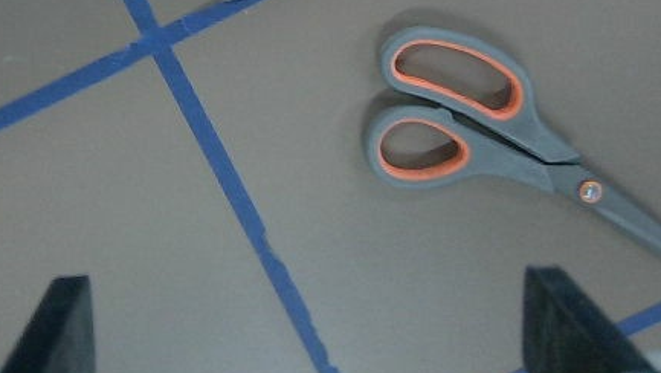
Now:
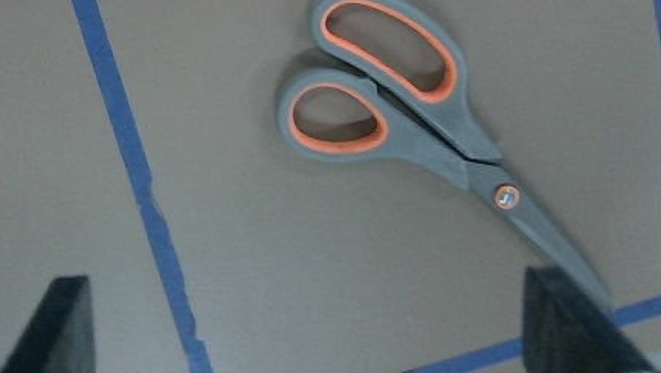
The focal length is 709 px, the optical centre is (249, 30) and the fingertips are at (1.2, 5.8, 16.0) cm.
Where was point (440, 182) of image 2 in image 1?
[527, 188]
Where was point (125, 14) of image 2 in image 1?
[217, 89]
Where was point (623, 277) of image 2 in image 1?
out of view
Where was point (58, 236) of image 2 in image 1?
[192, 292]
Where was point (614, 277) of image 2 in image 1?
out of view
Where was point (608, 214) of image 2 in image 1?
out of view
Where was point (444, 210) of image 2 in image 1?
[537, 213]
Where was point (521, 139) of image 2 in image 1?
[594, 137]
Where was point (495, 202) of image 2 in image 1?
[581, 198]
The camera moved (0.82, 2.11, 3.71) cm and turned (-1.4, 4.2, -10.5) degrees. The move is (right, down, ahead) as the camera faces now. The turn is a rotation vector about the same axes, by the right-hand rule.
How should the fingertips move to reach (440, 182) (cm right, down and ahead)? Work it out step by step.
Match in image 1: (527, 188)
Lens distortion: small
Corrected for the turn = (527, 188) rotated by (1.4, -4.2, 10.5) degrees = (437, 208)
Shift in y = 208 - 182 = 26 px
Pixels from centre = 208 - 30 = 178 px
Depth = (focal length × move down - pixels from centre × move ahead) / shift = (709 × 2.11 - 178 × 3.71) / 26 = (1495.99 - 660.38) / 26 = 835.61 / 26 = 32.1 cm
Right of the camera = (x - centre x) × depth / focal length = (440 - 249) × 32.1 / 709 = 8.6 cm
Down from the camera = (y - centre y) × depth / focal length = (182 - 30) × 32.1 / 709 = 6.9 cm
Offset = (right, down, depth) - fingertips = (8.6, 6.9, 32.1) - (1.2, 5.8, 16.0) = (7.4, 1.1, 16.1) cm
Between the fingers? no
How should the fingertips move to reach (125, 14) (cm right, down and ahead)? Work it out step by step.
Match in image 1: (217, 89)
Lens distortion: small
Corrected for the turn = (217, 89) rotated by (1.4, -4.2, 10.5) degrees = (156, 60)
Shift in y = 60 - 14 = 46 px
Pixels from centre = 60 - 30 = 30 px
Depth = (focal length × move down - pixels from centre × move ahead) / shift = (709 × 2.11 - 30 × 3.71) / 46 = (1495.99 - 111.3) / 46 = 1384.69 / 46 = 30.1 cm
Right of the camera = (x - centre x) × depth / focal length = (125 - 249) × 30.1 / 709 = -5.3 cm
Down from the camera = (y - centre y) × depth / focal length = (14 - 30) × 30.1 / 709 = -0.7 cm
Offset = (right, down, depth) - fingertips = (-5.3, -0.7, 30.1) - (1.2, 5.8, 16.0) = (-6.5, -6.5, 14.1) cm
Between the fingers? no
